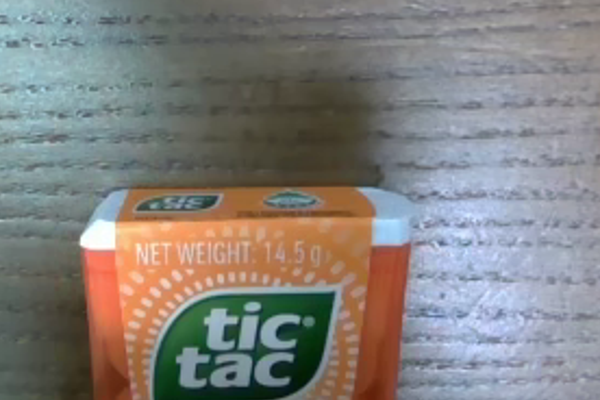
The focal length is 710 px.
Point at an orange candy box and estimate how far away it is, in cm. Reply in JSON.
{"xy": [244, 279], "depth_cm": 7.9}
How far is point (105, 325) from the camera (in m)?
0.081
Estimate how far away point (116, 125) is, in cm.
9.1
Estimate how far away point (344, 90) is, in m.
0.090
